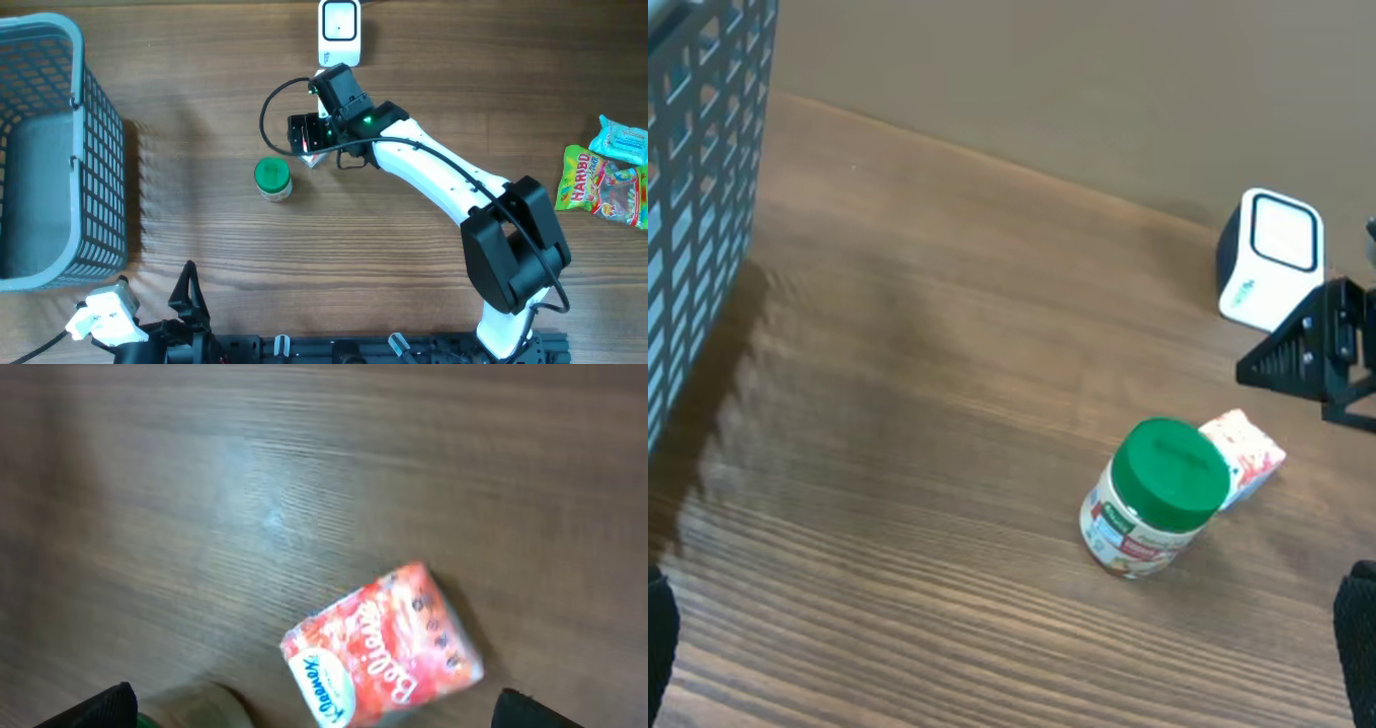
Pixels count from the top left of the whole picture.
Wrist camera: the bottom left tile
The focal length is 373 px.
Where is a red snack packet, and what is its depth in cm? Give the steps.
Position in the image: (382, 649)
Opposite edges: (303, 696), (455, 615)
Apparent size = sqrt((455 - 303)^2 + (696 - 615)^2) = 172 px
Real size ≈ 7.3 cm
Distance from the camera = focal length * real size / apparent size = 373 * 7.3 / 172 = 15.8 cm
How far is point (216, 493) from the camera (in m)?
0.219
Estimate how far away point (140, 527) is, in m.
0.236
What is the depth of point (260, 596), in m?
0.205
